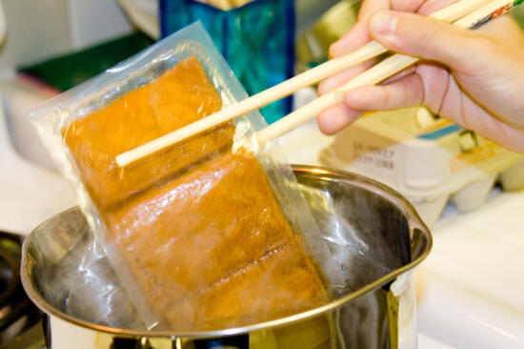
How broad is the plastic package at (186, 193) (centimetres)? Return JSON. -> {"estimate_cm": 11.2}
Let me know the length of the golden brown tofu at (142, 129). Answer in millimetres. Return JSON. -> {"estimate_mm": 87}
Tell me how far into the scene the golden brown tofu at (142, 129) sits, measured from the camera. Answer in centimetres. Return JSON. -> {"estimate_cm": 47.9}
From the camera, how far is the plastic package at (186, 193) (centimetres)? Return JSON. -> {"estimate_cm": 47.3}
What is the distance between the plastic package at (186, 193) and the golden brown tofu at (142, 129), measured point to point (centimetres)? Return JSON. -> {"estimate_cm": 4.3}
